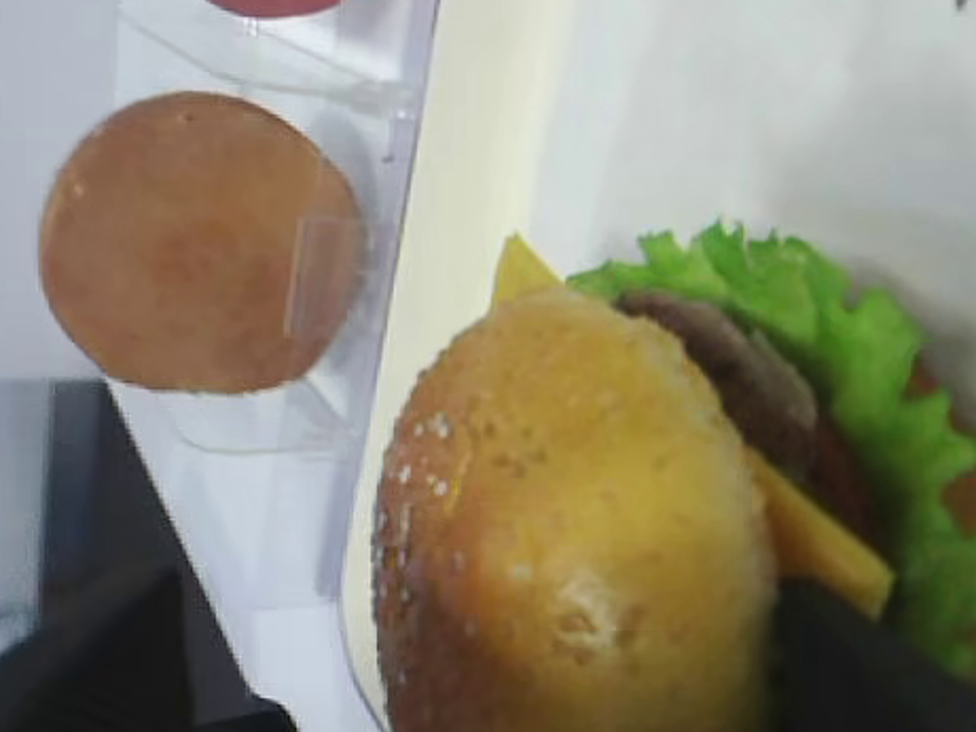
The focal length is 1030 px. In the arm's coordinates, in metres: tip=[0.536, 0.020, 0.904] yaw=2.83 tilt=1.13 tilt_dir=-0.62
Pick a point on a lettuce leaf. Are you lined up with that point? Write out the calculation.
Lettuce leaf: at (850, 339)
Spot straight below the gripper: (482, 624)
Error right in the image ~ -0.002 m
Error up in the image ~ 0.033 m
Image right, in the arm's axes = (cos(yaw), sin(yaw)) = (cos(2.83), sin(2.83)) = (-0.952, 0.307)
Image up, in the arm's axes = (-sin(yaw), cos(yaw)) = (-0.307, -0.952)
Move = error right * image right + error up * image up = -0.002 * (-0.952, 0.307) + 0.033 * (-0.307, -0.952) = (-0.008, -0.032) m
Goal = tip + move = (0.536, 0.020) + (-0.008, -0.032) = (0.528, -0.012) m
Length of the move = sqrt((-0.008)**2 + (-0.032)**2) = 0.033 m
Lined up (within 0.02 m)? 0.033 >= 0.02, so no
